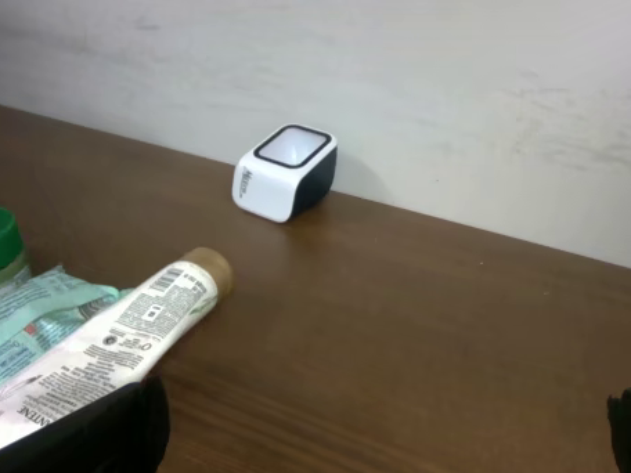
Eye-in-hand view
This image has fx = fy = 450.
the white tube left/right from fingers:
left: 6.7 inches
the green packet offset left or right of the fingertips:
left: 9.1 inches
forward reach from the fingertips to the white tube:
6.1 inches
TCP approach offset of the green packet:
5.9 inches
